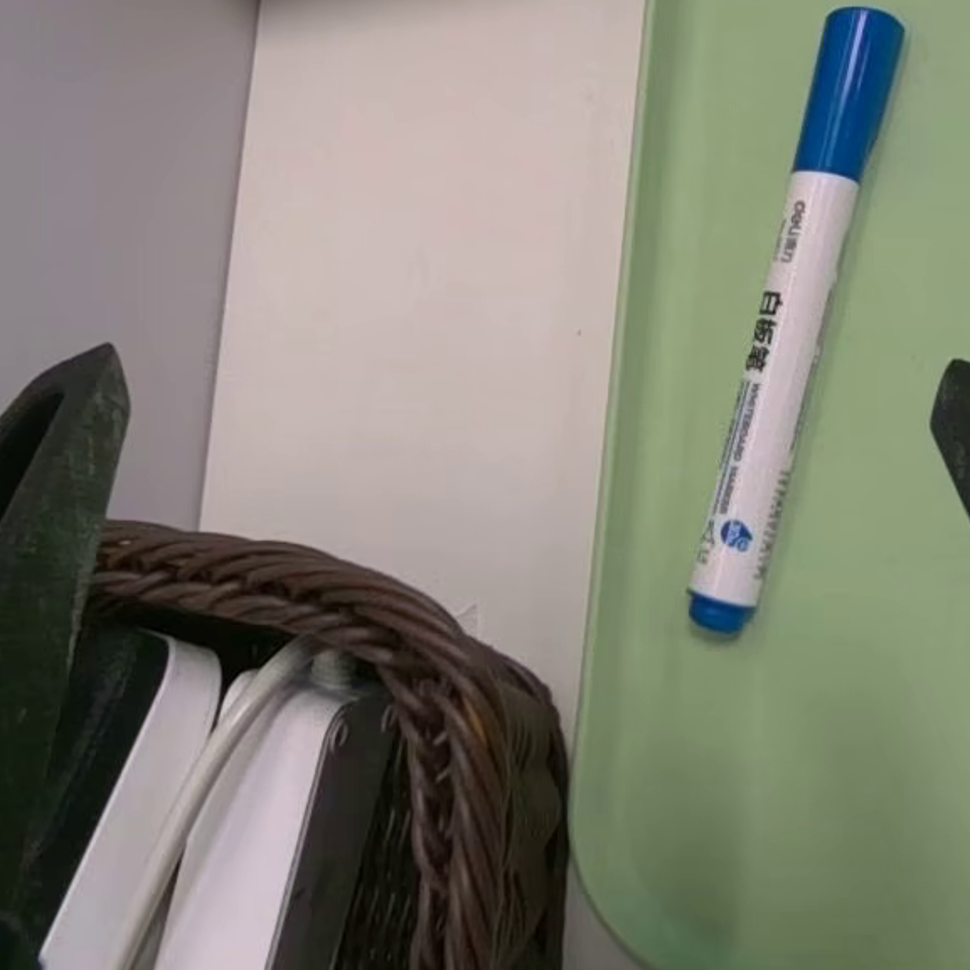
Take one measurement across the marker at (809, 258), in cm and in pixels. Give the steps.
Actual size ≈ 14.4 cm
Opposite edges: (719, 635), (870, 8)
Size in the image = √((870 − 719)² + (635 − 8)²) = 645 px
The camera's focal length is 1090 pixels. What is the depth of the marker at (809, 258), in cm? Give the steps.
Distance from the camera = focal length × actual size / size in the image = 1090 × 14.4 / 645 = 24.3 cm
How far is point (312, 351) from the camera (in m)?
0.358
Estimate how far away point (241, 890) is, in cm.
25.8
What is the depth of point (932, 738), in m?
0.229
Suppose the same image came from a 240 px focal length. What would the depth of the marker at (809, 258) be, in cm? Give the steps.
Distance from the camera = focal length × actual size / size in the image = 240 × 14.4 / 645 = 5.4 cm
